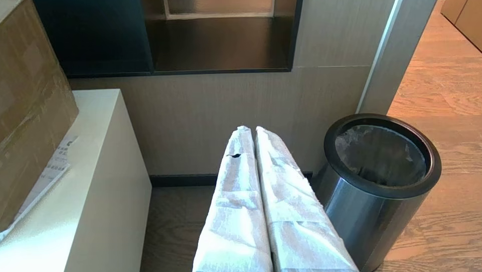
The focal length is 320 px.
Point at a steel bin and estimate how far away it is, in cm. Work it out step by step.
Position in the image: (369, 220)
Opposite edges: (325, 157), (412, 217)
Size in pixels = √((412 - 325)² + (217 - 157)²) = 106 px
Physical size ≈ 19.3 cm
Distance from the camera = focal length · physical size / size in pixels = 320 · 19.3 / 106 = 58.3 cm
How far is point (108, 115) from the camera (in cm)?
53.3
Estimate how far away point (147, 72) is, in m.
0.657
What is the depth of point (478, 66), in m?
1.373
